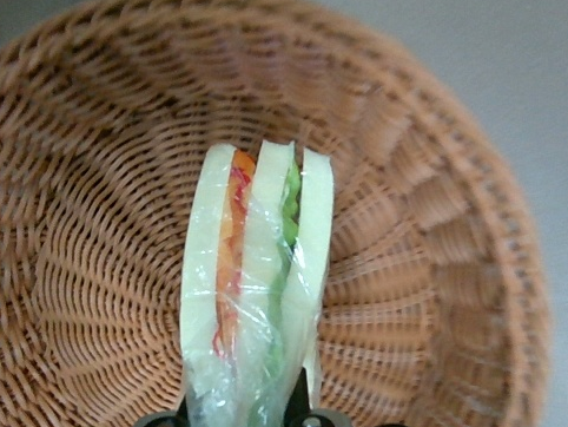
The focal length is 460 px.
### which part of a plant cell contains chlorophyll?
the chloroplasts

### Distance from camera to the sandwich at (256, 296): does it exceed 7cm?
Yes.

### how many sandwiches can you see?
there's one sandwich.

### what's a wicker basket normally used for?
it's normally used for holding or carrying things like food or household items.

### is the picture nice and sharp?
no, it's a bit blurry

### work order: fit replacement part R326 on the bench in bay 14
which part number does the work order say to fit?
the work order says to fit part R326.

